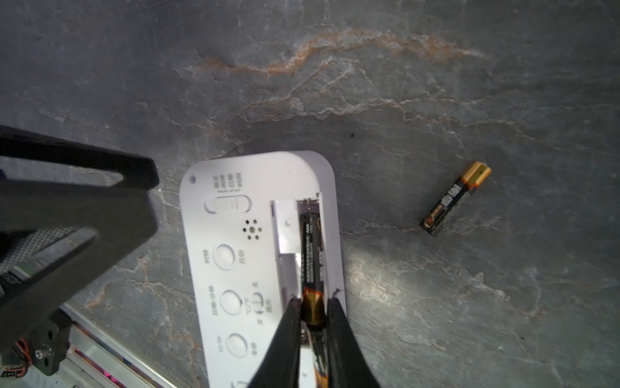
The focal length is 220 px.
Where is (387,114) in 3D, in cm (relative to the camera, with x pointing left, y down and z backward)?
(-4.4, -4.0, -12.6)

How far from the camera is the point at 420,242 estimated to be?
131 millimetres

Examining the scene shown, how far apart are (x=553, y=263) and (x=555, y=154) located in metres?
0.05

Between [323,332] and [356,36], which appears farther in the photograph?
[356,36]

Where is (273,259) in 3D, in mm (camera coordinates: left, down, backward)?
(18, 31, -102)

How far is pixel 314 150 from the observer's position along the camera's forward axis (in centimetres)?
13.9

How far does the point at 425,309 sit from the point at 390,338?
1.16 inches

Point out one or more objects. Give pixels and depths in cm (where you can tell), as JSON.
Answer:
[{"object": "battery", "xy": [312, 248]}, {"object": "alarm", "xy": [201, 235], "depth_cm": 11.0}]

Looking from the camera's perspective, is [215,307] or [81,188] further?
[215,307]

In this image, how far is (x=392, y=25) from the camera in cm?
12.0

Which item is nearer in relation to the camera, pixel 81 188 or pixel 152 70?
pixel 81 188

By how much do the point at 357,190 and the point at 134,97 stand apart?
18.2 cm

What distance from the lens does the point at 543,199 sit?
11.3 cm

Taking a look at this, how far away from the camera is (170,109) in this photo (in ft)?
0.53

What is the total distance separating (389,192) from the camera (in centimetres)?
13.1

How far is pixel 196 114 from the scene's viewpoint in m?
0.16

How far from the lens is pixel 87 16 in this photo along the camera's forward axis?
170mm

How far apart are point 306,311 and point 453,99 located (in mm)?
124
